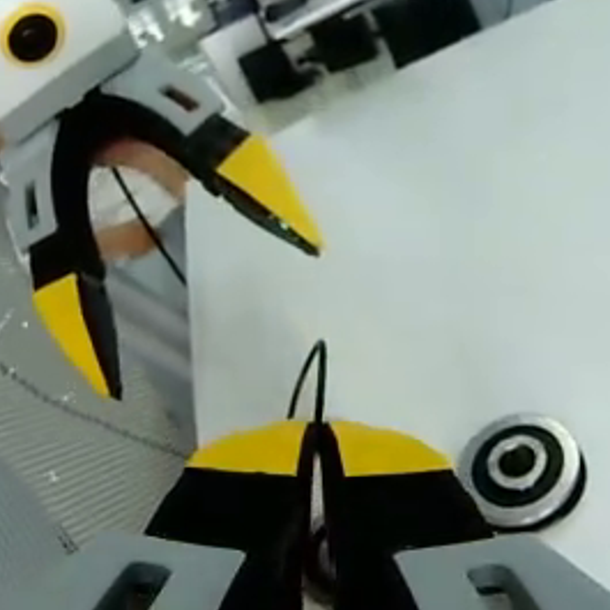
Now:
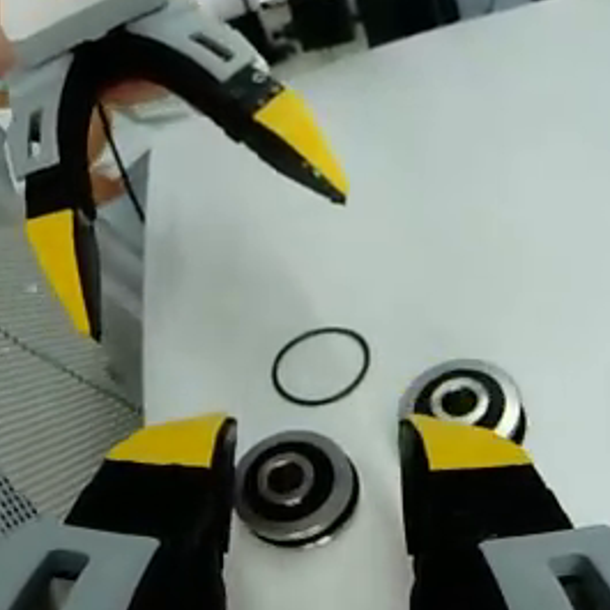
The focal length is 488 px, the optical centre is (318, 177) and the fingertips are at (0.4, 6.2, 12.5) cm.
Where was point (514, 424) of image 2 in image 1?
[574, 477]
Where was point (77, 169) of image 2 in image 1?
[78, 234]
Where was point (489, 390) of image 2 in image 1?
[546, 446]
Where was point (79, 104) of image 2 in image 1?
[71, 170]
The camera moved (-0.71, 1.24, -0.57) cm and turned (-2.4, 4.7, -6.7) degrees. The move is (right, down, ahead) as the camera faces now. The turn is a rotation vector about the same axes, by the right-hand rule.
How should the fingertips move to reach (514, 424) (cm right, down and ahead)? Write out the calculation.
Match in image 1: (574, 477)
Lens distortion: too large to triangulate
Estimated depth ≈ 13.5 cm
Right of the camera ≈ 6.4 cm
Down from the camera ≈ 8.0 cm
From the fingertips = (right, down, depth) − fingertips = (6.4, 8.0, 13.5) − (0.4, 6.2, 12.5) = (6.0, 1.8, 1.0) cm
Between the fingers? no
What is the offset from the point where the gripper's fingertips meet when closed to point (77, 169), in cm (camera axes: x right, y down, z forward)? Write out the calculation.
Match in image 1: (78, 234)
Lens distortion: too large to triangulate
Estimated depth ≈ 18.1 cm
Right of the camera ≈ -9.8 cm
Down from the camera ≈ -0.3 cm
From the fingertips = (right, down, depth) − fingertips = (-9.8, -0.3, 18.1) − (0.4, 6.2, 12.5) = (-10.2, -6.5, 5.6) cm
Between the fingers? no
